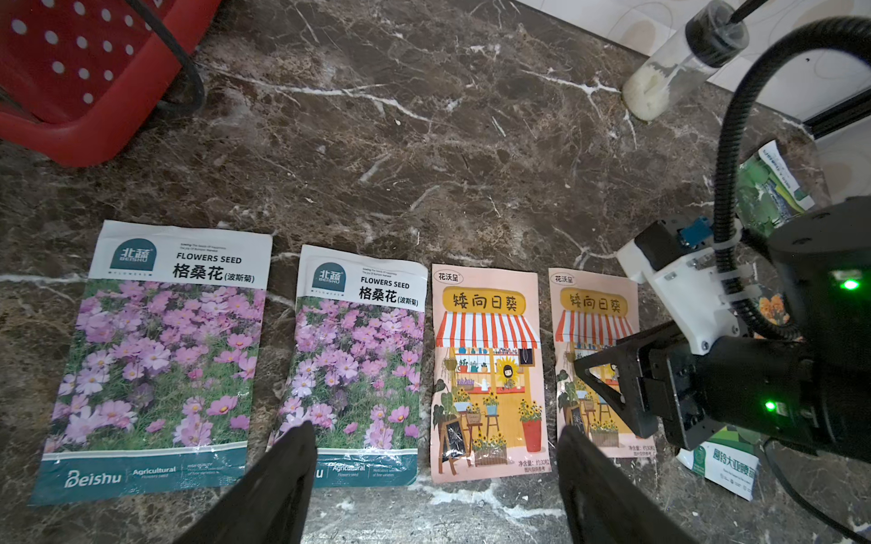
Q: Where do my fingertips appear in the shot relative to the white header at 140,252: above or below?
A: Below
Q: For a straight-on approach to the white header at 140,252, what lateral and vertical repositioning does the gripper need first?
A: Left 210 millimetres and up 0 millimetres
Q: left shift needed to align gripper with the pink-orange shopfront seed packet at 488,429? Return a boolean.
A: False
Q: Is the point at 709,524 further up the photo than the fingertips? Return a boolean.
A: False
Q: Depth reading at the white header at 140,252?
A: 220 millimetres
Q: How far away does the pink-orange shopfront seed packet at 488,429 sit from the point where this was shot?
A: 266 millimetres
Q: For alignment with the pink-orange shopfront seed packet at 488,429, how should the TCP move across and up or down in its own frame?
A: Right 50 millimetres and down 147 millimetres
